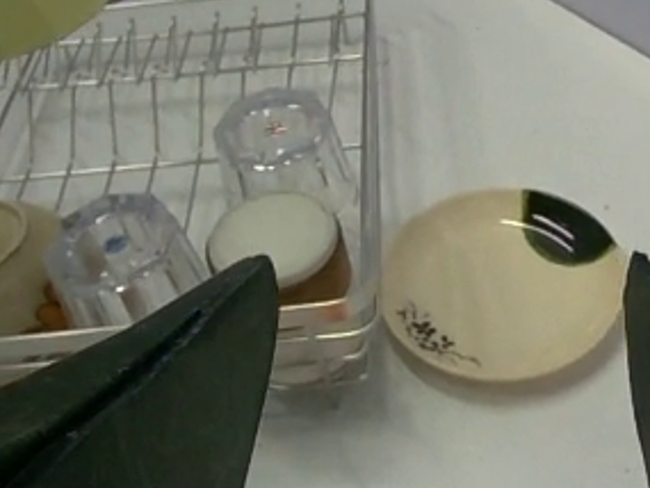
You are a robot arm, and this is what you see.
Which of these two is further from the camera: the point at column 156, row 470, the point at column 646, row 103? Use a full sentence. In this photo, of the point at column 156, row 470 and the point at column 646, row 103, the more distant one is the point at column 646, row 103.
Find out if the point at column 224, row 308 is farther than 17 cm from the camera No.
In the actual world, the point at column 224, row 308 is how far from the point at column 646, row 103? Round it. Use a full sentence. The real-world distance between the point at column 224, row 308 and the point at column 646, row 103 is approximately 59 cm.
Looking at this photo, is the point at column 610, row 71 or the point at column 429, row 236 farther from where the picture was taken? Use a full sentence. When the point at column 610, row 71 and the point at column 429, row 236 are compared by camera distance, the farther is the point at column 610, row 71.
I need to know which of the point at column 562, row 131 and the point at column 313, row 62 is farther from the camera. Use a full sentence. From the camera's viewpoint, the farther of the point at column 562, row 131 and the point at column 313, row 62 is the point at column 313, row 62.
Please give distance of the point at column 562, row 131 from the point at column 313, row 62. Round it. Use a full sentence. The direct distance between the point at column 562, row 131 and the point at column 313, row 62 works out to 22 cm.
